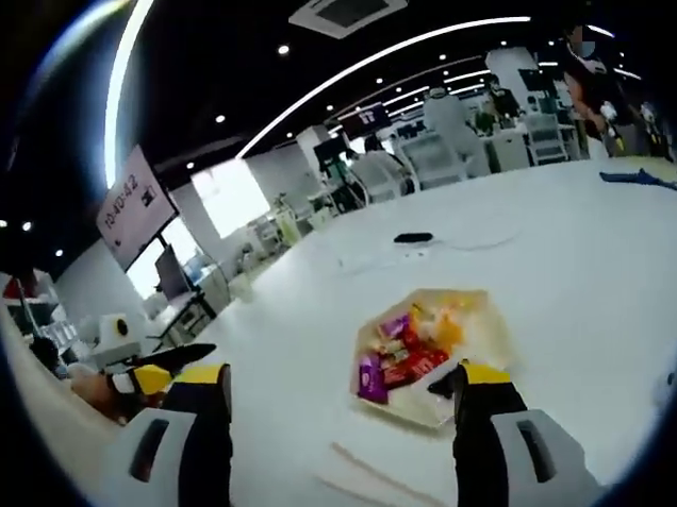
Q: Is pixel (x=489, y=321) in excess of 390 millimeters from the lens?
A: no
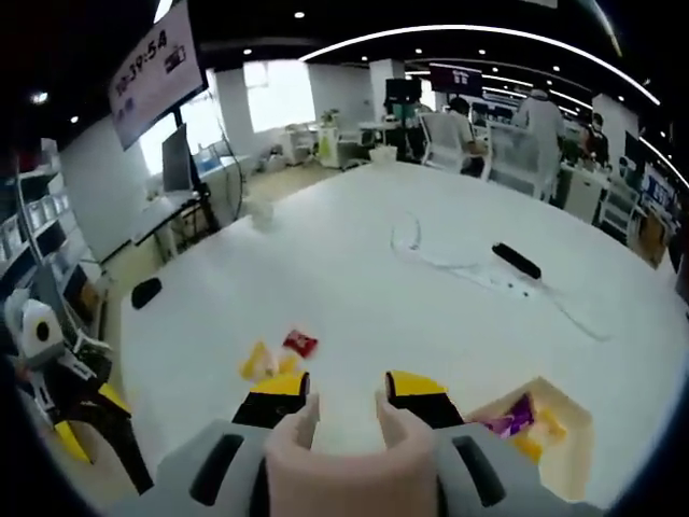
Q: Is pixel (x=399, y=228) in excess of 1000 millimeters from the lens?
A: no
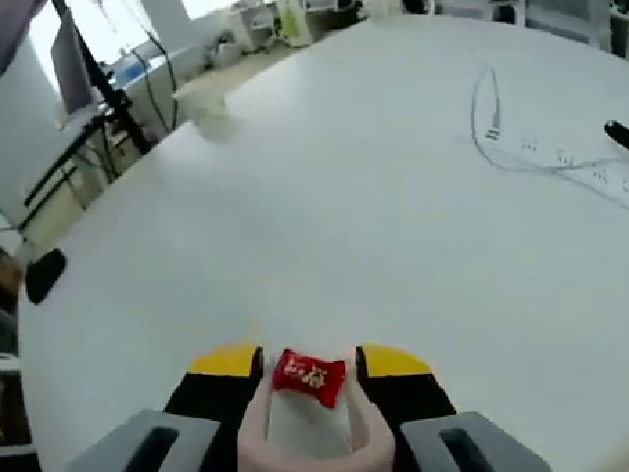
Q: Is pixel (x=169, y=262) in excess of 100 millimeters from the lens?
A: yes
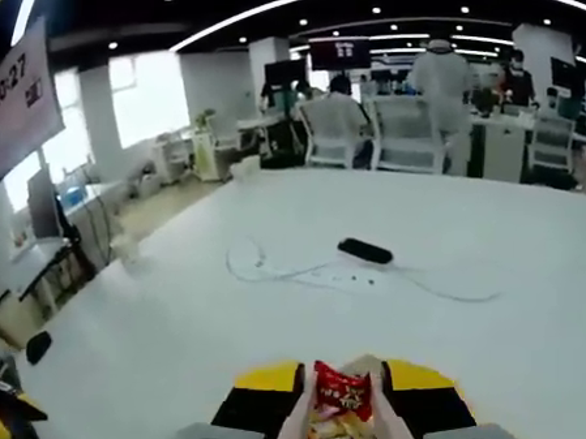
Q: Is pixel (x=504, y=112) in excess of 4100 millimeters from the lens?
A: no
